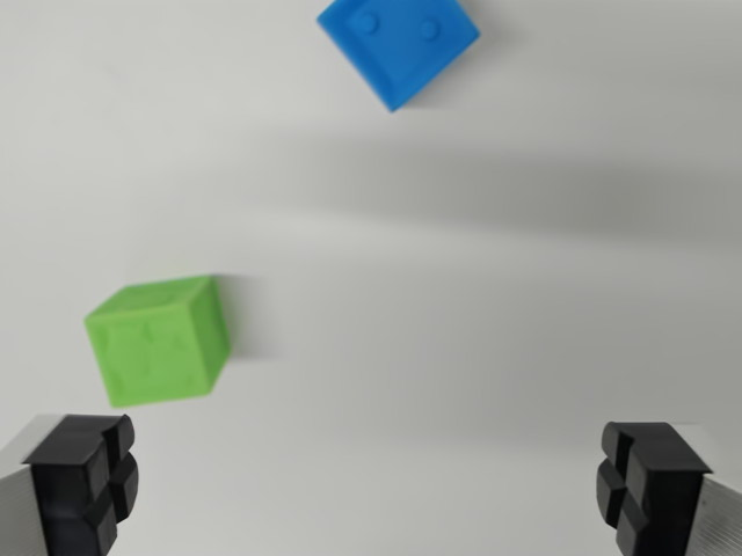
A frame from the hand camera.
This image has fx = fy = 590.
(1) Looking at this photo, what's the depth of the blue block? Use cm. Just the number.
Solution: 27.3
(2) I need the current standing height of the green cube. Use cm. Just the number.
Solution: 5.5
